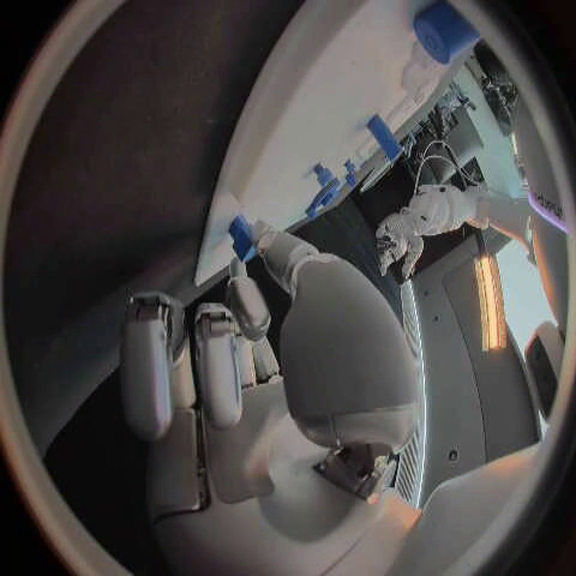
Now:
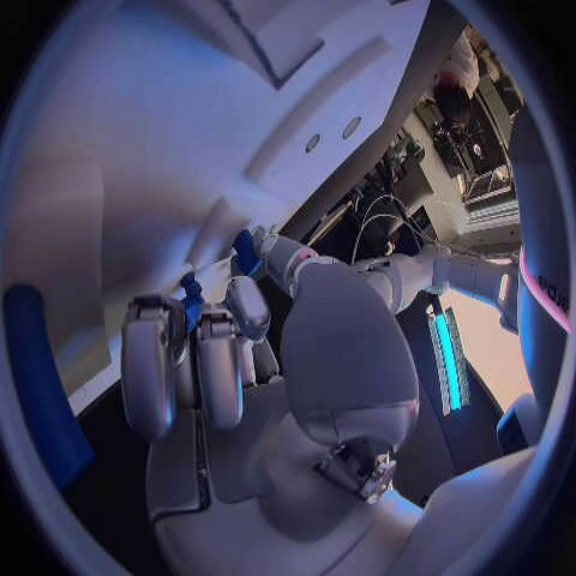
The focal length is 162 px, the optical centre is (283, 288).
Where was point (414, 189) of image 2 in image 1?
[465, 139]
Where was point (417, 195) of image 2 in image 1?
[467, 146]
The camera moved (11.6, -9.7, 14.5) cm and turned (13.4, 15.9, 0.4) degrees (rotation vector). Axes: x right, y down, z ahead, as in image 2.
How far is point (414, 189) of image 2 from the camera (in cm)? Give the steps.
In image 1: (465, 139)
Lens distortion: too large to triangulate
Depth ≈ 100.5 cm
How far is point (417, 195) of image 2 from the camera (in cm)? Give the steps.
In image 1: (467, 146)
Lens distortion: too large to triangulate
Depth ≈ 100.6 cm
